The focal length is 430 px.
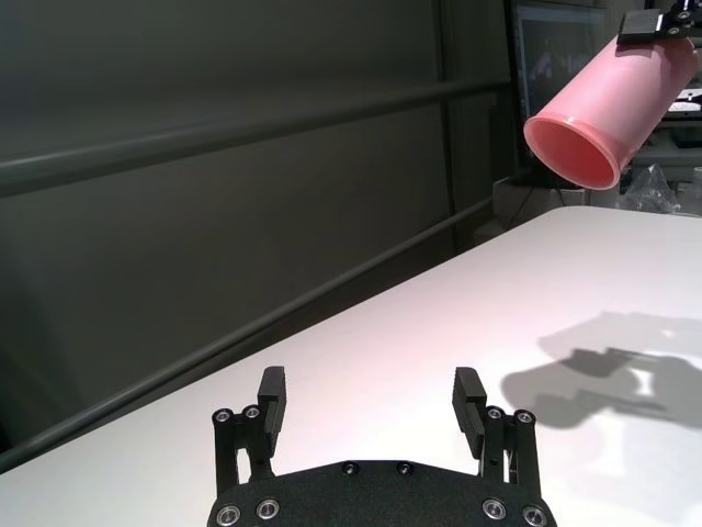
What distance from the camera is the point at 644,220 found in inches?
26.67

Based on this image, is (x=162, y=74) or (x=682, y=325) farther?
(x=162, y=74)

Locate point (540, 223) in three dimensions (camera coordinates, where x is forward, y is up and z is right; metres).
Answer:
(0.733, 0.067, 0.330)

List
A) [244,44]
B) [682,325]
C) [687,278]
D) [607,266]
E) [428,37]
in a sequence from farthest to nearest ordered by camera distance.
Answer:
[428,37], [244,44], [607,266], [687,278], [682,325]

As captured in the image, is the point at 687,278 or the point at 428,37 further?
the point at 428,37

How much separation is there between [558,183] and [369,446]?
1063mm

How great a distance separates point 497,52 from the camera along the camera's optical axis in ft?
5.08

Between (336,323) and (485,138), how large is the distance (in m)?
1.29

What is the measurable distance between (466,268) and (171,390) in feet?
2.07

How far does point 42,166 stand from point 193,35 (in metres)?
0.46

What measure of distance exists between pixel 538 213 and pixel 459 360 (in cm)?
89.6

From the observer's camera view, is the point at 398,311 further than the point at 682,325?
Yes

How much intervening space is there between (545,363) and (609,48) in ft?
0.85

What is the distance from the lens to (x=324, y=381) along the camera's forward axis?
416mm

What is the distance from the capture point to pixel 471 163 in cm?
154.0

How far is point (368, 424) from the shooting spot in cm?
35.3

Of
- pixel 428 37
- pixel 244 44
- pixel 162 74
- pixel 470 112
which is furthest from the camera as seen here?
pixel 470 112

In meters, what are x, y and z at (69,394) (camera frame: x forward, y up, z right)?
(0.771, -0.239, -0.503)

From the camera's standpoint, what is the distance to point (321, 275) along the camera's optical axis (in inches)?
45.58

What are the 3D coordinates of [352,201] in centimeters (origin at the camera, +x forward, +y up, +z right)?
(118.6, 16.9, 1.5)

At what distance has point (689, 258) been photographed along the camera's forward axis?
0.54m

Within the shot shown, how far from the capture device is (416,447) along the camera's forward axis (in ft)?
1.05

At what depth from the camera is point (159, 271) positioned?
33.28 inches
